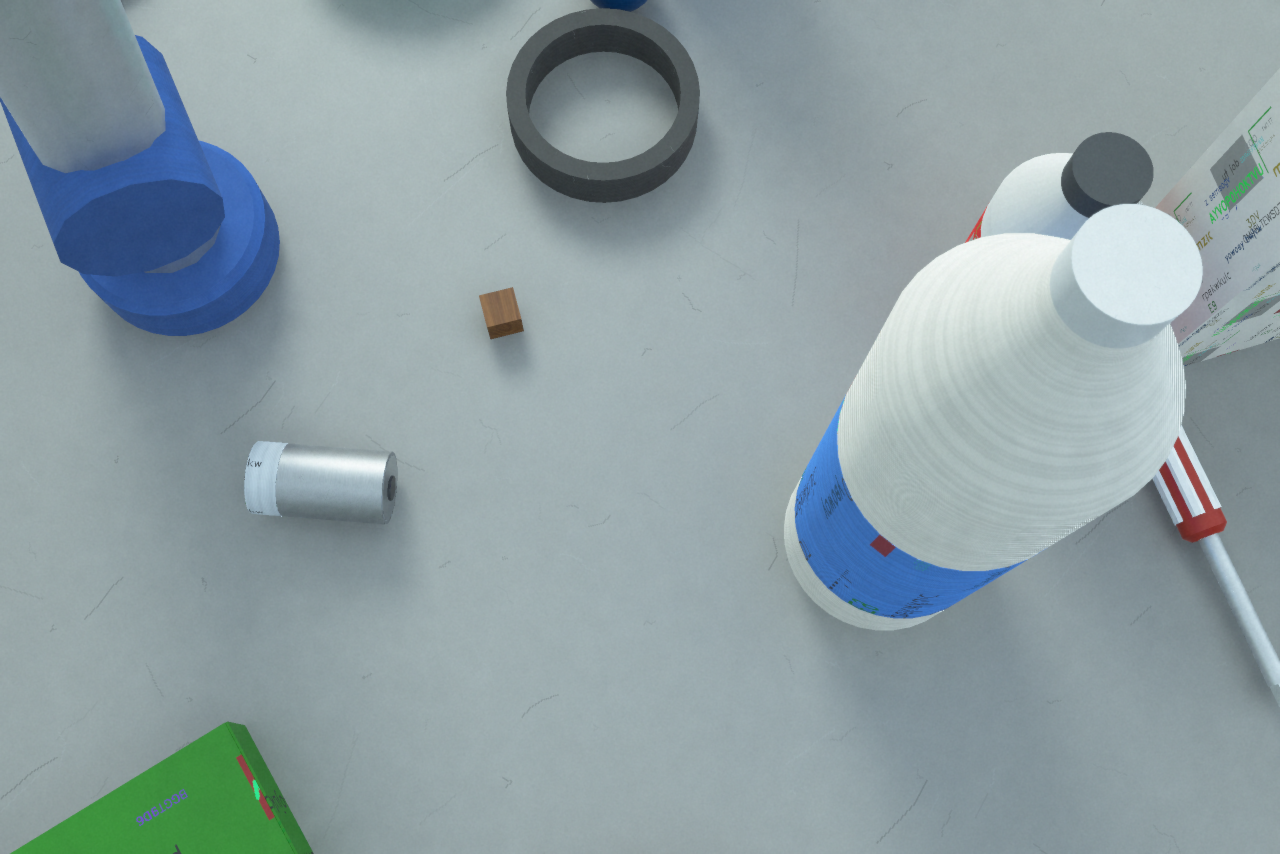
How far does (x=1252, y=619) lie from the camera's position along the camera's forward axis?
57.0 cm

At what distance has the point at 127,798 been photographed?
0.531 meters

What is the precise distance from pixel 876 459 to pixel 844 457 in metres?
0.039

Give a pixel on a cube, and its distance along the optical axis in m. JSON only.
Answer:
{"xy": [501, 313], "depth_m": 0.605}

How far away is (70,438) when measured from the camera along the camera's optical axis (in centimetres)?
60.2

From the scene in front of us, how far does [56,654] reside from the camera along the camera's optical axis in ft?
1.884

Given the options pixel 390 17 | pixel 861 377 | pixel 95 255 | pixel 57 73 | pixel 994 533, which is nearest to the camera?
pixel 994 533

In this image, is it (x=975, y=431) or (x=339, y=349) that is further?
(x=339, y=349)

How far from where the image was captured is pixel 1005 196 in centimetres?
51.7

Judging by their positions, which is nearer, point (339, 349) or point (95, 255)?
point (95, 255)

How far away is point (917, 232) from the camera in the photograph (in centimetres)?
63.7

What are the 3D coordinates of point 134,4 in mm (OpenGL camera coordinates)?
(-262, 219, -668)

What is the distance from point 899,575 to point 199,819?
302mm

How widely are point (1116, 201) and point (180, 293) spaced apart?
400mm

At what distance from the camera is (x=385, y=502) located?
573 mm

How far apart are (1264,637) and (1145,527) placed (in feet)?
0.224

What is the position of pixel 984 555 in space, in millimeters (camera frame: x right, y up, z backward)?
(109, -40, -406)

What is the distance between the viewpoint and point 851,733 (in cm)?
56.9

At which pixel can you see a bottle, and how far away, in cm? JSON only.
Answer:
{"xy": [996, 415], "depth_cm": 33.8}
